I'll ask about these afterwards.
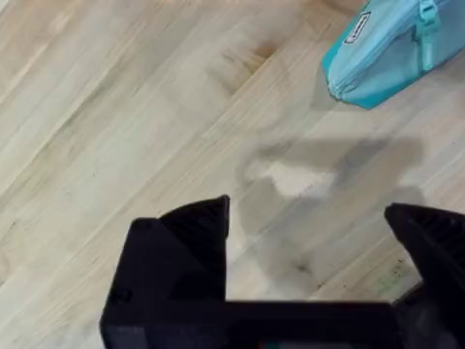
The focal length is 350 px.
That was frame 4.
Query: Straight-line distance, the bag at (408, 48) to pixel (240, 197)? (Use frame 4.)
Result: approx. 8.9 in
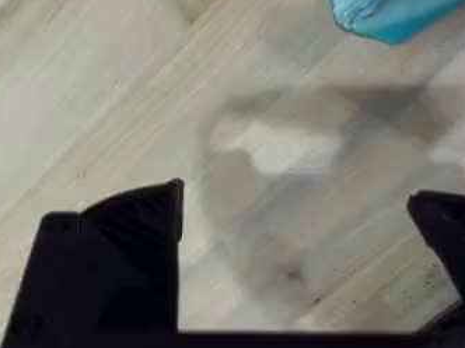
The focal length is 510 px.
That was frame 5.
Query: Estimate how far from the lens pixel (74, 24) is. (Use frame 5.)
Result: approx. 16.5 in
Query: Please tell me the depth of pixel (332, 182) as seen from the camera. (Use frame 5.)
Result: approx. 15.8 in
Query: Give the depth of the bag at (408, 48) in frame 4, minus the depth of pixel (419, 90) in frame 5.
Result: -2.4 in
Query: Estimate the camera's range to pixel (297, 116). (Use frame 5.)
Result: approx. 15.7 in
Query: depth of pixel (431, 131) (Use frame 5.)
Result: approx. 15.2 in
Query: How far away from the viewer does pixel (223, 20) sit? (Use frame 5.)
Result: approx. 15.8 in
